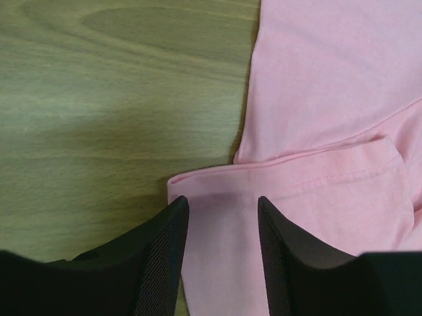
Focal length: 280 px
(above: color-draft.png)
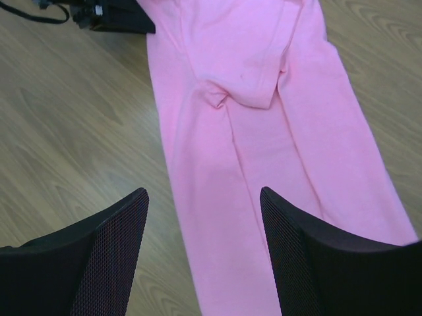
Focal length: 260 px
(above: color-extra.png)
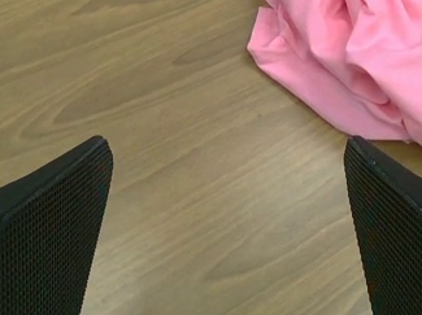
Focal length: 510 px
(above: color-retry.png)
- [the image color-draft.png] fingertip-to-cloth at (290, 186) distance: 5 cm.
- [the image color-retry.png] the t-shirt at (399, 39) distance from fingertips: 24 cm.
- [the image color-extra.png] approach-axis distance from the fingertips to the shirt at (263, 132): 16 cm.
